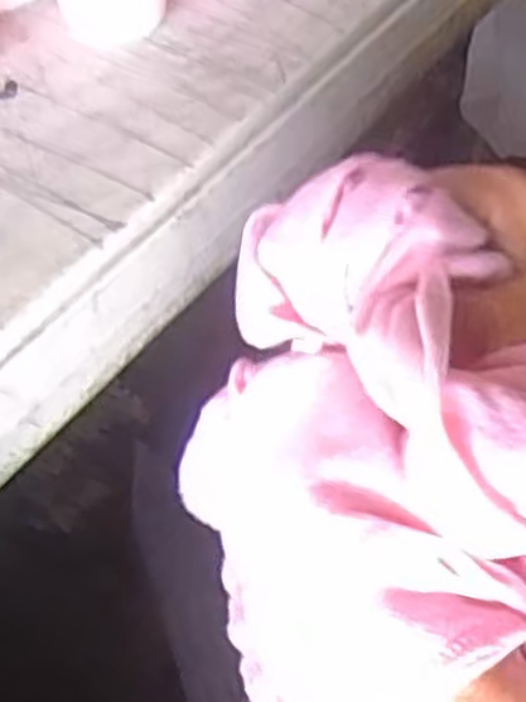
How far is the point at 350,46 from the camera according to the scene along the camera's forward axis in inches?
12.42

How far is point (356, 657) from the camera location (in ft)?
0.61

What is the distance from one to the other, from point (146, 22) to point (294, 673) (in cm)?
21.6

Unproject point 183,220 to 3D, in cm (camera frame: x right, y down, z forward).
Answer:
(-2.3, -3.9, 29.1)

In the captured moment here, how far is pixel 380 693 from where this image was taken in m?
0.18

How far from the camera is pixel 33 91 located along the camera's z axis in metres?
0.31

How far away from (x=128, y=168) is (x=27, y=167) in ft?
0.10

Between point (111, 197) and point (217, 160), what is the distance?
0.03 m

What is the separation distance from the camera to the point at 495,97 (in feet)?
2.40

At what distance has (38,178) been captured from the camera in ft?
0.95

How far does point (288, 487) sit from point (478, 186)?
90 millimetres

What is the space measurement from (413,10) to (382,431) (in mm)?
189

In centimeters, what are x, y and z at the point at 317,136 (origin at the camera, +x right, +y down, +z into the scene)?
(1.9, -7.2, 32.1)

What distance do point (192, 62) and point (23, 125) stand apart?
5.6 centimetres

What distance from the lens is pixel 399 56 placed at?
13.19 inches

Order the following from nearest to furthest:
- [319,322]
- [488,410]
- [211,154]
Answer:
[488,410] < [319,322] < [211,154]

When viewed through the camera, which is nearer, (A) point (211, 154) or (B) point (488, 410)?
(B) point (488, 410)

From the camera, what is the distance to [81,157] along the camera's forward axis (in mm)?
294

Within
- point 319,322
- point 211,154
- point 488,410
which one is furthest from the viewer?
point 211,154

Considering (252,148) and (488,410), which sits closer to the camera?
(488,410)

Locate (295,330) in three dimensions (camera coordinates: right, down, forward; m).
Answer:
(0.008, -0.005, 0.228)

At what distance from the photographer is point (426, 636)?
0.593ft

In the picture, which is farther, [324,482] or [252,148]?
[252,148]
